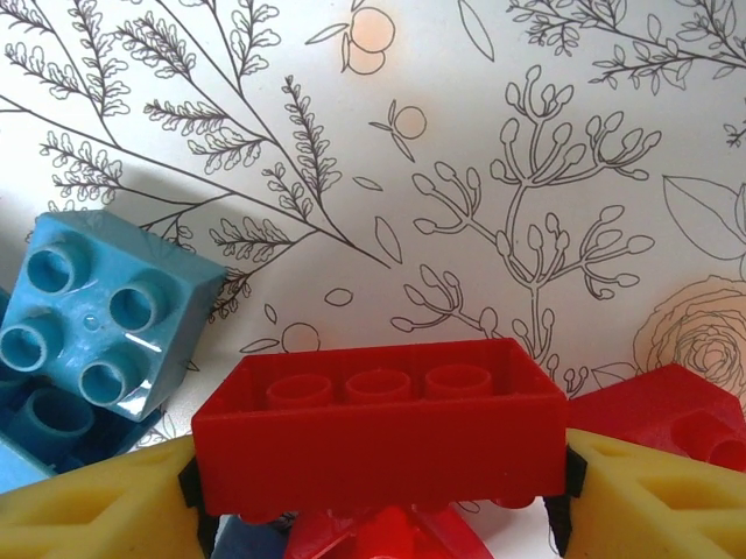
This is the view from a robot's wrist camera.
In reality, the red lego at 426,424 is thirty-one millimetres wide.
The longest visible dimension of the red lego at 426,424 is sixty-one millimetres.
